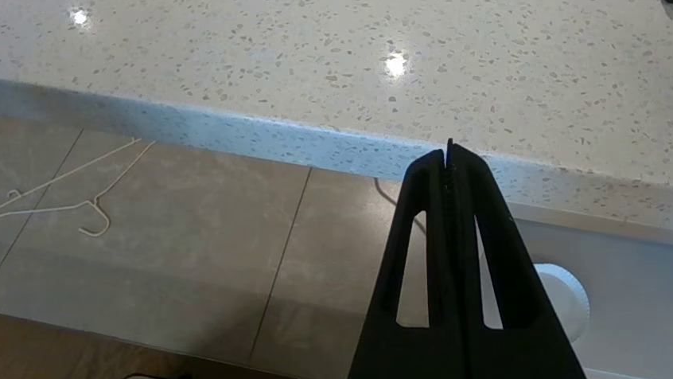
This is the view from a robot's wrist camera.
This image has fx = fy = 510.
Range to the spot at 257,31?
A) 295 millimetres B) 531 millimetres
A) 295 millimetres
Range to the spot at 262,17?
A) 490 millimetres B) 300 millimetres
B) 300 millimetres
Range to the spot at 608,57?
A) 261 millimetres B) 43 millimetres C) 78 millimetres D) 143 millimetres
A) 261 millimetres
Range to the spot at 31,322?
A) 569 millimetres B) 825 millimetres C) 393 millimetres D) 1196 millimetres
D) 1196 millimetres
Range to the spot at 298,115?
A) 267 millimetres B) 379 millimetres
A) 267 millimetres
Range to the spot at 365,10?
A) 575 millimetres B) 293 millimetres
B) 293 millimetres
